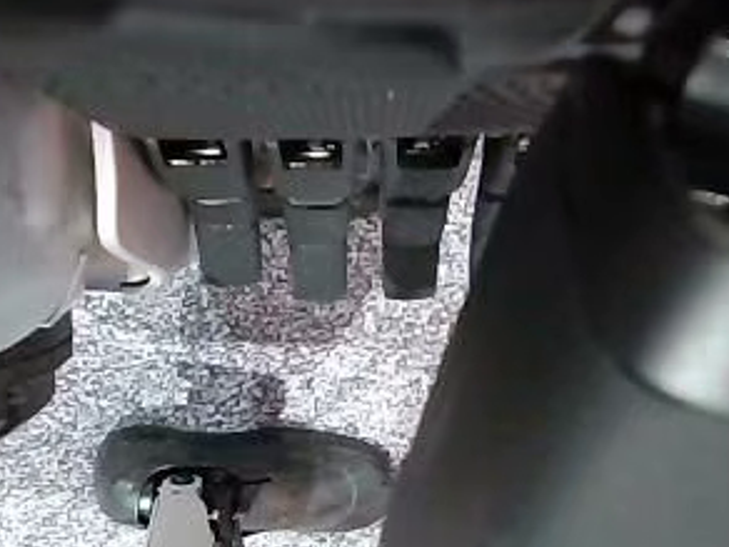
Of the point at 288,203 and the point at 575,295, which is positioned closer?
the point at 575,295

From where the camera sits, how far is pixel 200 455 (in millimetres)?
519

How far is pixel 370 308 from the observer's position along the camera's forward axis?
53.5 cm

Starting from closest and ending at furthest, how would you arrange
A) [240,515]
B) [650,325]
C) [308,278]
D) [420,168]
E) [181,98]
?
[650,325] → [181,98] → [420,168] → [308,278] → [240,515]

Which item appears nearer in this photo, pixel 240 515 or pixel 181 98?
pixel 181 98

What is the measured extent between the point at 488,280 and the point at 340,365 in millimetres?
476

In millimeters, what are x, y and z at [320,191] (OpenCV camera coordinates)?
(-7, -14, 129)

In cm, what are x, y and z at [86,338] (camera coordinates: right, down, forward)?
(-19.3, 4.6, 51.9)

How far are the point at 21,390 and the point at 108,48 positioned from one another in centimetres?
14.6

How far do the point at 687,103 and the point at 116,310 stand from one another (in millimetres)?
502

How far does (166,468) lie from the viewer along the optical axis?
20.14 inches

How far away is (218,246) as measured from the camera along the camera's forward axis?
156 millimetres

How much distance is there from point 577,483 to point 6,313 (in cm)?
10.1

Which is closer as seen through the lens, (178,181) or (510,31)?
(510,31)

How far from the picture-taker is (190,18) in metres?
0.06

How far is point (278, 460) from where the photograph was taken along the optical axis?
525 mm

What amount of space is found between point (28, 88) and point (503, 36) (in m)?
0.08

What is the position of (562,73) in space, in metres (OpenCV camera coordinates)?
(0.017, -0.017, 0.068)

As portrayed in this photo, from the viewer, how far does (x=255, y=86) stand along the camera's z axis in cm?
7.7

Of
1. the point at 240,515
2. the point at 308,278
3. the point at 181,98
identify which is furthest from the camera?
the point at 240,515

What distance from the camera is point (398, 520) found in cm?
7.5

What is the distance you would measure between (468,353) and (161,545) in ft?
1.35

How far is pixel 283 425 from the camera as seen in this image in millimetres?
547
